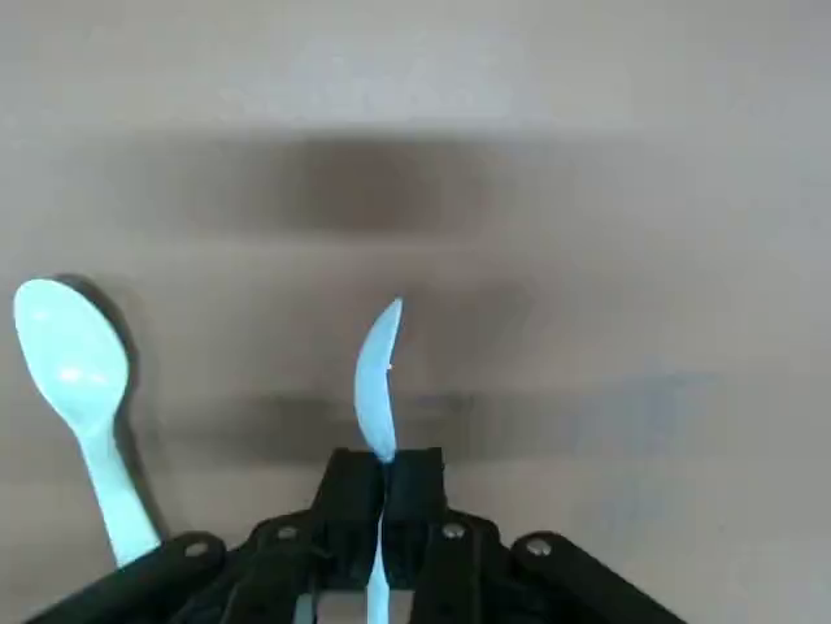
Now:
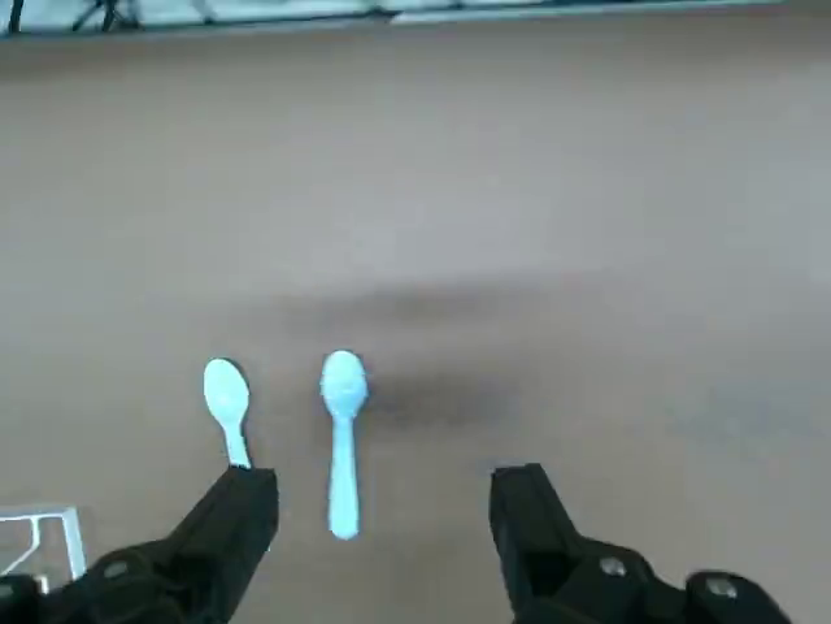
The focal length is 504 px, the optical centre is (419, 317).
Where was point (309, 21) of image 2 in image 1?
out of view
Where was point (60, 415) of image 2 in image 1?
out of view
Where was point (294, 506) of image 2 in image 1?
hidden
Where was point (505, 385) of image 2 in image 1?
[695, 368]
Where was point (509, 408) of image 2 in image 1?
[691, 414]
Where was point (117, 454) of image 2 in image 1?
out of view
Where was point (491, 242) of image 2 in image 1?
[744, 21]
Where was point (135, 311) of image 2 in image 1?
out of view
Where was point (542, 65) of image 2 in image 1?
out of view
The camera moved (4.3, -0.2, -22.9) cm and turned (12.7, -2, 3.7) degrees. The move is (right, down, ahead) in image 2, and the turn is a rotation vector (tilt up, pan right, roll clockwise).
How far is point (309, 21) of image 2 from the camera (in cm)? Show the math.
In image 1: out of view, so can't triangulate
Estimated depth ≈ 37.4 cm
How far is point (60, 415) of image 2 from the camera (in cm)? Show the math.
In image 1: out of view, so can't triangulate
Estimated depth ≈ 39.9 cm
